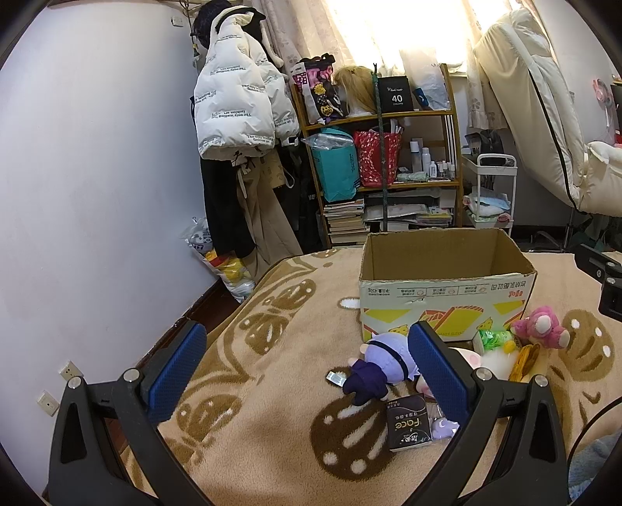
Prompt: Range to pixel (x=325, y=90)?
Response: Looks like 34.0 inches.

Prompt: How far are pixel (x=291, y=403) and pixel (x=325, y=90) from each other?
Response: About 42.7 inches apart.

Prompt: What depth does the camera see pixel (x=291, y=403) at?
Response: Around 10.5 inches.

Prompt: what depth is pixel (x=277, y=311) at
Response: 18.0 inches from the camera.

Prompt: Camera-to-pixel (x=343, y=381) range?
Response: 10.9 inches from the camera.

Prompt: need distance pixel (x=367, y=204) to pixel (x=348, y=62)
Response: Looks like 29.4 inches.

